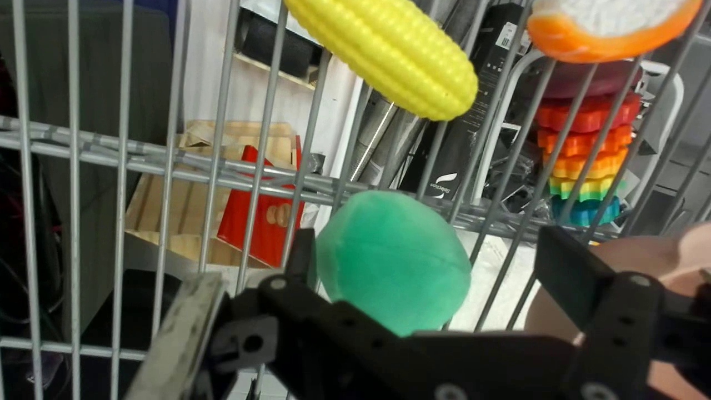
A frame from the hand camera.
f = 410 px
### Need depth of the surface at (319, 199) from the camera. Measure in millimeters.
207 mm or so.

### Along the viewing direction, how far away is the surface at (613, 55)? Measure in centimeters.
Its depth is about 16.7 cm.

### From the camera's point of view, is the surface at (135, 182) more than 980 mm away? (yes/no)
no

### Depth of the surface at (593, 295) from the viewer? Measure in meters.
That's 0.125 m.

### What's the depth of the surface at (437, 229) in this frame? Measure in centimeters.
Depth: 16.7 cm.

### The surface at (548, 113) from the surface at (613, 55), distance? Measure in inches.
Straight line: 19.6 in.

